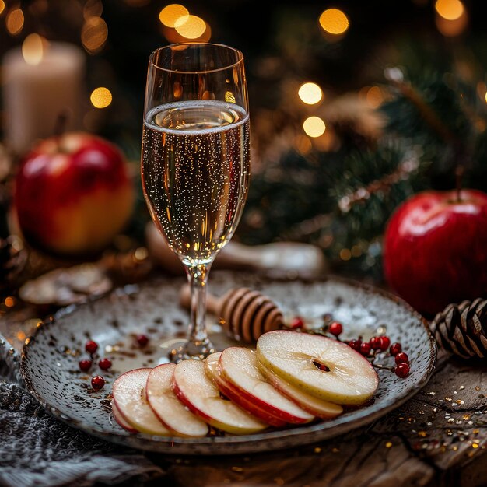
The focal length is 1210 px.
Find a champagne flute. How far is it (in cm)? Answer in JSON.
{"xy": [195, 162], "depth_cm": 67.1}
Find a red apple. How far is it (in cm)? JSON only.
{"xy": [73, 194], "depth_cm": 91.7}
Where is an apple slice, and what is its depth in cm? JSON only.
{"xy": [308, 361], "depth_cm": 66.3}
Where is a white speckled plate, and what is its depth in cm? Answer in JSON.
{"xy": [170, 321], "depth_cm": 79.2}
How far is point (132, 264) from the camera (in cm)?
90.5
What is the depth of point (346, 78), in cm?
120.0
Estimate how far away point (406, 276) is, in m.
0.794
